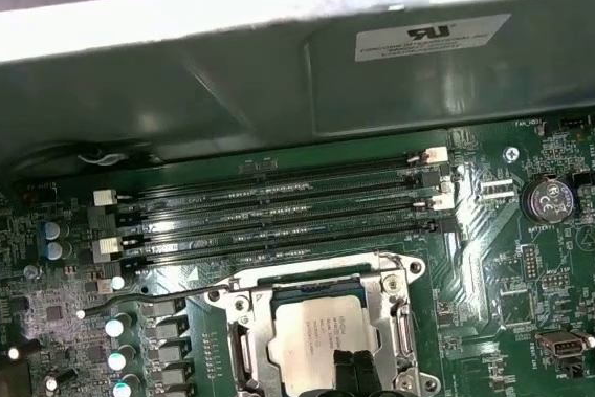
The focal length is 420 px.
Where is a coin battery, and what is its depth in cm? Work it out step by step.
Pixel: (548, 200)
Edges: (522, 208), (573, 192)
Apparent size = √((573 - 522)² + (208 - 192)²) = 53 px
True size ≈ 2.4 cm
Depth = focal length × true size / apparent size = 420 × 2.4 / 53 = 19.0 cm
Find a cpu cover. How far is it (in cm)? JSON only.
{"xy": [397, 318], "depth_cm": 18.7}
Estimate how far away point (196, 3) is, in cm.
4.5
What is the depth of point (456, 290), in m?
0.194
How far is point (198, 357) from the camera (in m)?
0.191
